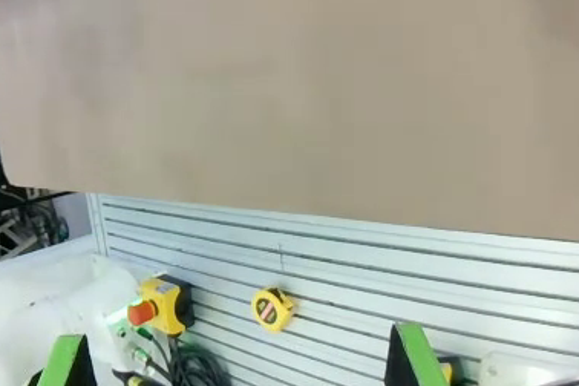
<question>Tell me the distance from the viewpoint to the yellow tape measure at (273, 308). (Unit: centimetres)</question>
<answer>The camera sees the yellow tape measure at (273, 308) at a depth of 75.9 centimetres.</answer>
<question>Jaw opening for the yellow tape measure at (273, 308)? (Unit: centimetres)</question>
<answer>To grasp the yellow tape measure at (273, 308), the gripper must open about 6.0 centimetres.</answer>
